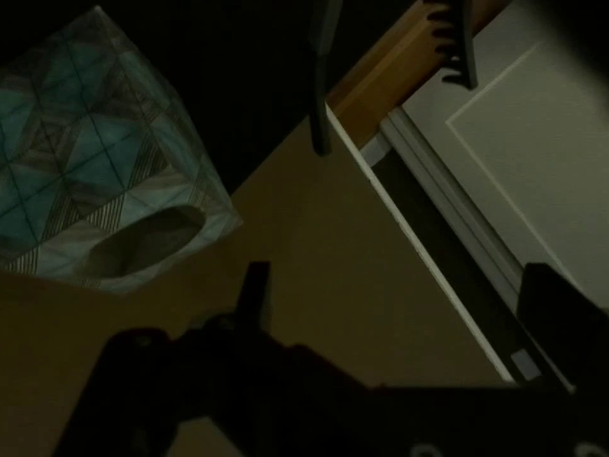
- the point at <547, 126> range from camera: 1.64 metres.
- est. distance the point at <40, 212> to the point at <104, 284>: 0.09 metres.
- the point at <571, 231> camera distance: 1.62 metres.
- estimated depth of the point at <510, 337>: 1.83 metres.
- z offset the point at <480, 70> from the point at <40, 212>: 1.51 metres.
- camera range to the point at <597, 86>: 1.55 metres.
- true distance the point at <571, 231> to the point at <510, 337>: 0.48 metres.
- depth reading for the point at <104, 284>: 0.32 metres.
